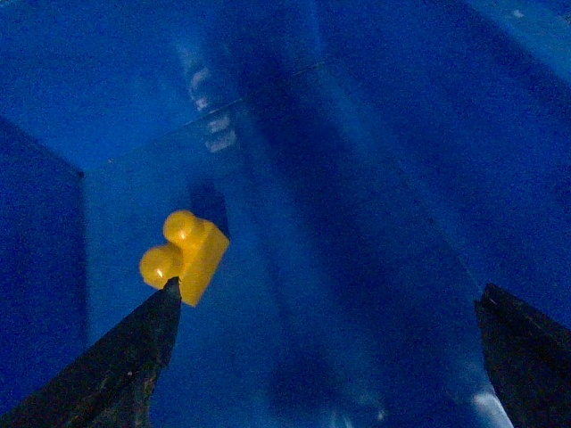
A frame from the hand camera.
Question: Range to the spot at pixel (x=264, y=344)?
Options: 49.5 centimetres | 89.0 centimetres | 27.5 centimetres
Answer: 27.5 centimetres

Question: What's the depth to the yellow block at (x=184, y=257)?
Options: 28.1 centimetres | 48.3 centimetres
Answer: 28.1 centimetres

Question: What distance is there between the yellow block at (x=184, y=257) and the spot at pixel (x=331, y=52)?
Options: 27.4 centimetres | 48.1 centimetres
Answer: 27.4 centimetres

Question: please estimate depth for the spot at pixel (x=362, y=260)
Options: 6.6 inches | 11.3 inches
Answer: 11.3 inches

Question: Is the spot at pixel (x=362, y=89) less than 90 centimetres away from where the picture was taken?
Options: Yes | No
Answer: Yes

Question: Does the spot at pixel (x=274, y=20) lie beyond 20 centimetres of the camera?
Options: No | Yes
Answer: Yes

